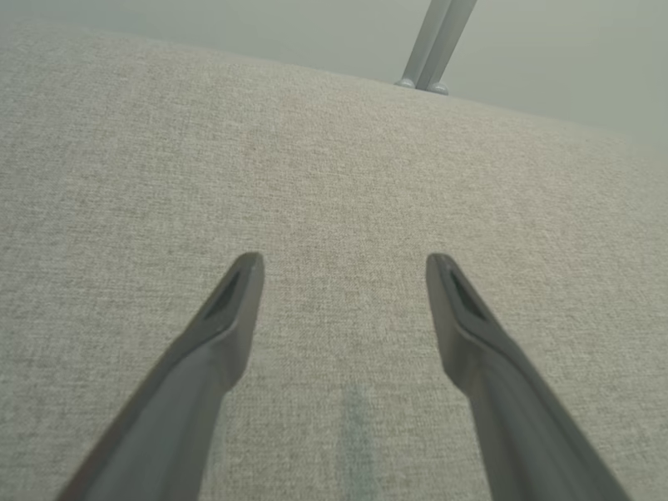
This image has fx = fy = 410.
**Guess how far the spot at pixel (547, 246) is from the lens. Give it in cm.**
22.7 centimetres.

**Is the separation between the spot at pixel (546, 92) and the camera under 180 centimetres?**
Yes.

**the depth at the spot at pixel (58, 235) in cm?**
15.5 centimetres.

**In this picture, how far from the camera is the spot at pixel (583, 18) in cm?**
62.0 centimetres.

**depth from camera for the spot at pixel (515, 163)
Give it in cm.**
28.5 centimetres.

**distance from camera to the spot at pixel (132, 271) in cm?**
15.3 centimetres.

**Where along the depth axis is the spot at pixel (117, 177), counting from the camera in cm?**
18.1 centimetres.

**What distance is there between the spot at pixel (546, 92) and the spot at pixel (132, 271) in cm?**
78.1 centimetres.

